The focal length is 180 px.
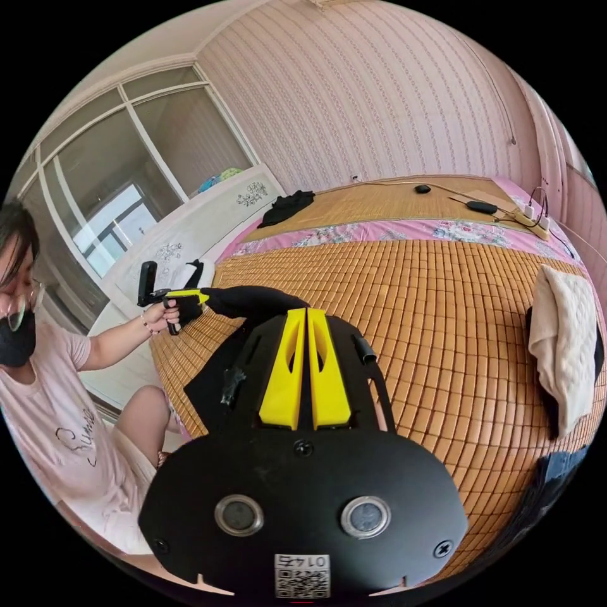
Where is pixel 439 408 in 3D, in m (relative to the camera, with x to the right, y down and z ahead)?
(0.217, 0.159, 0.212)

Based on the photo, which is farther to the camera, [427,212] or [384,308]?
[427,212]

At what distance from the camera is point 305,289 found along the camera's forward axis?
1.860 feet

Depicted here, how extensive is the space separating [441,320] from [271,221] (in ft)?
4.502

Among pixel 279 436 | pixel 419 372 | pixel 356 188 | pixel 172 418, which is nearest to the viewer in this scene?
pixel 279 436

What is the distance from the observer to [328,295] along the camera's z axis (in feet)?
1.650

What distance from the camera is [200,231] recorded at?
118.7 cm

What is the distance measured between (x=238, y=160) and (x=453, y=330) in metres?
2.410

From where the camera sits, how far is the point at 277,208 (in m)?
1.414

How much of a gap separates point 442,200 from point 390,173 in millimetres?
789

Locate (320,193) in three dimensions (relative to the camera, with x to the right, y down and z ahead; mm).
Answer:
(148, -1112, 1477)

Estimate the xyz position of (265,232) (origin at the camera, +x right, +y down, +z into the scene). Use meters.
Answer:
(-0.301, -0.580, 1.243)

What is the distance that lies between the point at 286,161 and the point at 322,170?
41.2cm

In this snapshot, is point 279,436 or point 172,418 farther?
point 172,418

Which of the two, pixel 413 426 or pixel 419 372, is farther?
pixel 419 372

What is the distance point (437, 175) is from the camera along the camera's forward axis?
2.953 feet

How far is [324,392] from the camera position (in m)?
0.067

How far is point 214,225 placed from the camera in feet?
4.128

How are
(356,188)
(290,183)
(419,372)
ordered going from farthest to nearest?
(290,183), (356,188), (419,372)

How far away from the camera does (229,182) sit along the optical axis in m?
1.286

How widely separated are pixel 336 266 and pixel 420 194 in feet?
2.482

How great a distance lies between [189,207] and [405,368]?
5.346 feet

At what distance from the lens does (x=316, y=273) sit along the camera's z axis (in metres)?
0.601
